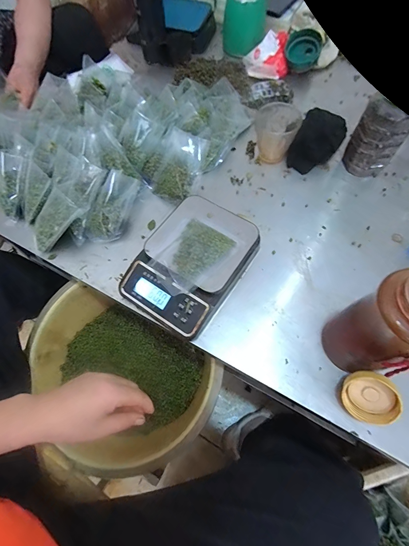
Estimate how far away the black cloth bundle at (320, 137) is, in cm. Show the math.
Opposite edges: (332, 113), (300, 174)
True size ~ 14.2 cm
Apparent size = sqrt((332 - 300)**2 + (174 - 113)**2) = 69 px
Focal length ~ 280 px
Distance from the camera = focal length * true size / apparent size = 280 * 14.2 / 69 = 57.6 cm
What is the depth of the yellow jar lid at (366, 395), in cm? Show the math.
Opposite edges: (339, 398), (401, 398)
True size ~ 8.1 cm
Apparent size = 401 - 339 = 62 px
Distance from the camera = focal length * true size / apparent size = 280 * 8.1 / 62 = 36.6 cm
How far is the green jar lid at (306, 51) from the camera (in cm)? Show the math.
Opposite edges: (304, 28), (304, 72)
True size ~ 11.3 cm
Apparent size = 72 - 28 = 44 px
Distance from the camera = focal length * true size / apparent size = 280 * 11.3 / 44 = 71.9 cm
